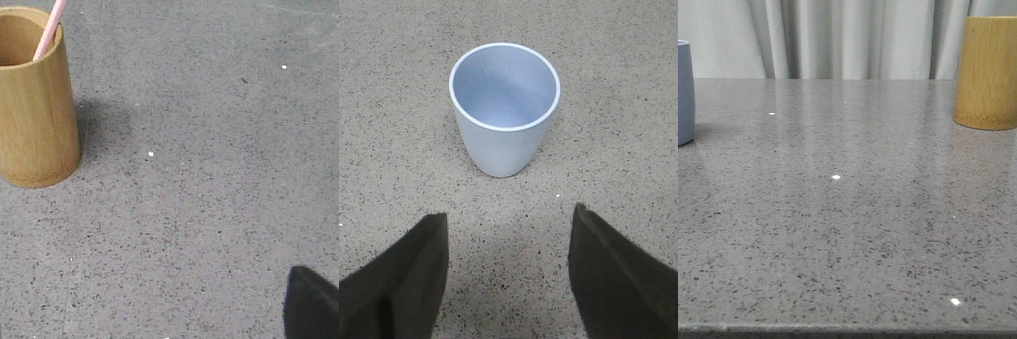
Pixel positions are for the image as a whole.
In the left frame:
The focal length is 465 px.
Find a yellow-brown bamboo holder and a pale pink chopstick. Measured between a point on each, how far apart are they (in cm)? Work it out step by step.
Yellow-brown bamboo holder: at (20, 96), depth: about 32.6 cm
Pale pink chopstick: at (57, 12), depth: about 33.6 cm
Offset across the image: about 6.6 cm
Depth offset = 33.6 - 32.6 = 1.0 cm
Straight-line distance = sqrt(offset across the image^2 + depth offset^2) = sqrt(6.6^2 + 1.0^2) = 6.7 cm
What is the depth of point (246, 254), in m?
0.37
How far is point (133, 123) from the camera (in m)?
0.46
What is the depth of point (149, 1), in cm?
61.7
